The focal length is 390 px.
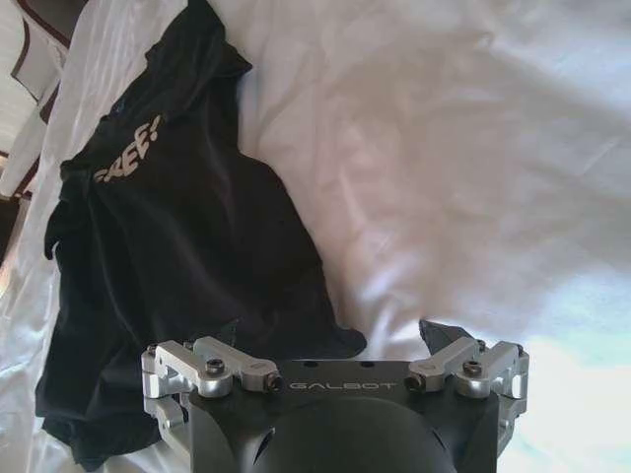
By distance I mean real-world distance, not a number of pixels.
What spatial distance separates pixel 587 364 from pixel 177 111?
0.512m

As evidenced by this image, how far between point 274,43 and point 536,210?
345 millimetres

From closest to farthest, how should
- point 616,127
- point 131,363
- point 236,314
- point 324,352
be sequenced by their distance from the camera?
1. point 616,127
2. point 324,352
3. point 236,314
4. point 131,363

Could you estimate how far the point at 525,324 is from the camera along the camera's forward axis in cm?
19.6

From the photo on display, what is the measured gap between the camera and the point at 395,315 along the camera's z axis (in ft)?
0.784

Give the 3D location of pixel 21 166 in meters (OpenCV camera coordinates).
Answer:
(-2.493, -0.622, 3.278)

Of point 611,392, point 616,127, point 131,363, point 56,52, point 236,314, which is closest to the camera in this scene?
point 611,392

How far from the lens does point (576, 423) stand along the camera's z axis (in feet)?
0.601

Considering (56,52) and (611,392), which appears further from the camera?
(56,52)

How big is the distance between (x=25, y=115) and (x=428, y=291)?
4.607 metres

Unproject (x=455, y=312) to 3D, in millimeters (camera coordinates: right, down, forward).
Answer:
(81, 42, 216)

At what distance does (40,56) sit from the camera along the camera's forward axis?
3.178 meters

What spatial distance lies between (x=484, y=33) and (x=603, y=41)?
0.238 feet

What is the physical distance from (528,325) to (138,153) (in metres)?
0.545

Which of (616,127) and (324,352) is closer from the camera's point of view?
(616,127)

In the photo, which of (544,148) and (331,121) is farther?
(331,121)

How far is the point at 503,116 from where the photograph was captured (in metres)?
0.236

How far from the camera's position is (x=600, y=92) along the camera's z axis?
0.207 m

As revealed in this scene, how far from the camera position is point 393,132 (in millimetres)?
285

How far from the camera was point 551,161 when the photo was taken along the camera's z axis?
21.1 cm

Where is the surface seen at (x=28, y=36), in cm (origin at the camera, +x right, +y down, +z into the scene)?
(-228.1, -162.3, 308.0)

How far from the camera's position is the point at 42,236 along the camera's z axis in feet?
2.505

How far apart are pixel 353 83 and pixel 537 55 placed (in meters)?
0.142
